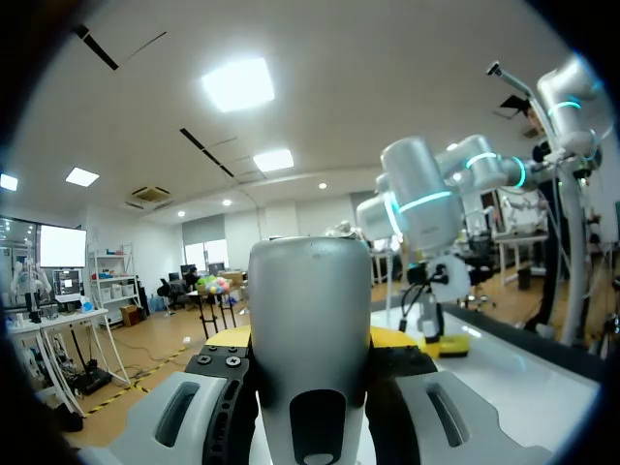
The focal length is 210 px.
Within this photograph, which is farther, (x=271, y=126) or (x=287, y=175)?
(x=287, y=175)

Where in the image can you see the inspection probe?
[310,310]

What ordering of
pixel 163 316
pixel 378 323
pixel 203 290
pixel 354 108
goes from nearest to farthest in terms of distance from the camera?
pixel 378 323 < pixel 203 290 < pixel 354 108 < pixel 163 316

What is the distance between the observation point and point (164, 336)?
2.28 metres

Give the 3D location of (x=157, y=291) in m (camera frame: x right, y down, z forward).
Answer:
(-3.505, 1.151, 3.486)

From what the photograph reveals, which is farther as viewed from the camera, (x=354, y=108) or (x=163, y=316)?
(x=163, y=316)

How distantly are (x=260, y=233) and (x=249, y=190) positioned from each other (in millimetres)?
1280

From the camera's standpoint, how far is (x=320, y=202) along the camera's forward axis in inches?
200.89

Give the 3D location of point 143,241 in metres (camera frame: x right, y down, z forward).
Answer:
(-4.252, 0.055, 3.805)

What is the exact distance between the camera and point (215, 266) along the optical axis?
4916 mm

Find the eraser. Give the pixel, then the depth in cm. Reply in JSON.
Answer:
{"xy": [452, 344], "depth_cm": 28.4}

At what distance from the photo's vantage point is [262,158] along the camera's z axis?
10.018ft

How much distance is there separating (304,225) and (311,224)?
0.554ft

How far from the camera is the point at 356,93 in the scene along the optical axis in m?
1.85

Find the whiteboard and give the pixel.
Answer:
(523, 387)

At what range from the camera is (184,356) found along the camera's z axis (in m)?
1.75

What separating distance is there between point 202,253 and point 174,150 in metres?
3.44

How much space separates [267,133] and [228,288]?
200.3 cm

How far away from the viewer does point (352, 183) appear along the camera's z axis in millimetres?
4785

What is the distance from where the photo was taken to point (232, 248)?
5024mm
